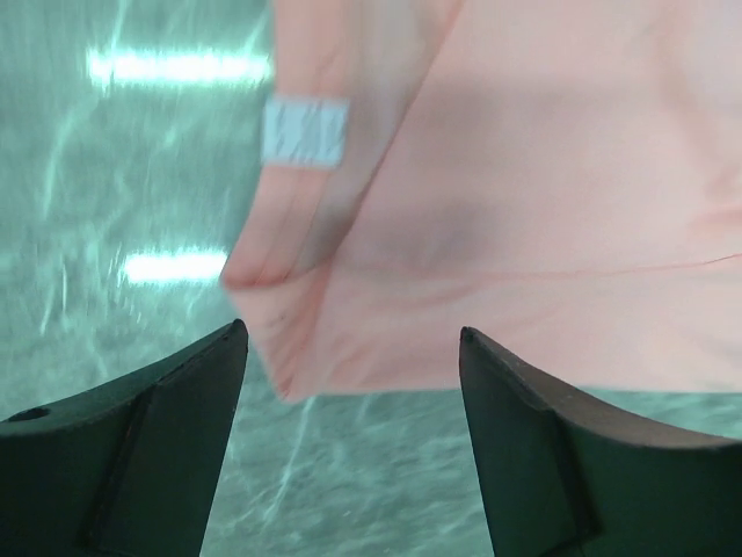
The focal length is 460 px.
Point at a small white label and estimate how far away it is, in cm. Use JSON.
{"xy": [303, 128], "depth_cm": 19.3}
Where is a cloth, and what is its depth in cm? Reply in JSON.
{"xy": [535, 190], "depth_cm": 21.9}
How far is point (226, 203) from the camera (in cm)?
20.0
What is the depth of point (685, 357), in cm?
27.2
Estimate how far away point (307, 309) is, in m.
0.221
